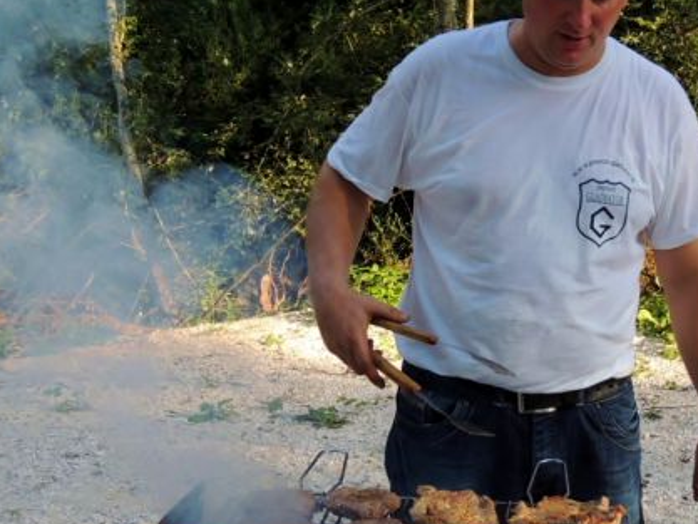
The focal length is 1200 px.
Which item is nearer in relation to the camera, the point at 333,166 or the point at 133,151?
the point at 333,166

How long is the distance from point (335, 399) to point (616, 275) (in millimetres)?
4372

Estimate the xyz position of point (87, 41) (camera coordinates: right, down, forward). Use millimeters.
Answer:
(-2484, -2118, 11869)

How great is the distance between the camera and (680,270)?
90.9 inches

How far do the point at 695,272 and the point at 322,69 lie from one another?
998 centimetres

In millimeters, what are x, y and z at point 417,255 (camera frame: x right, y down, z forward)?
(134, -13, 2310)

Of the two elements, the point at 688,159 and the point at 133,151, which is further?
the point at 133,151

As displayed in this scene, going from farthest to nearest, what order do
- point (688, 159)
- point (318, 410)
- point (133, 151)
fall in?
1. point (133, 151)
2. point (318, 410)
3. point (688, 159)

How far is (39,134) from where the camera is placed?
1090 cm

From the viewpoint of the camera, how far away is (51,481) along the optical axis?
5.21m

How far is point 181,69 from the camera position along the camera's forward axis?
12580 millimetres

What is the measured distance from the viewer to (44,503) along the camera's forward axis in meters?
4.93

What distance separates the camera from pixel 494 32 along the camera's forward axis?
2231 millimetres

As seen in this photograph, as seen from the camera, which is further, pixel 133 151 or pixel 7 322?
pixel 133 151

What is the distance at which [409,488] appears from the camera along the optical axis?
231cm

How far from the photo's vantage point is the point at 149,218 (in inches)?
438

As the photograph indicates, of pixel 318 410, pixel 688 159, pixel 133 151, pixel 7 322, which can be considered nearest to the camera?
pixel 688 159

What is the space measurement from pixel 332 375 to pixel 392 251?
333cm

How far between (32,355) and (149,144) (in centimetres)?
445

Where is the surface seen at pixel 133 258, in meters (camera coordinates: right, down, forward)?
(-1.72, -0.02, 9.84)

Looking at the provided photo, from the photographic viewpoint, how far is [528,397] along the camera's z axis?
225 cm

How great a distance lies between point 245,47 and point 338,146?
1046cm

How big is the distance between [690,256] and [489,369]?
0.46m
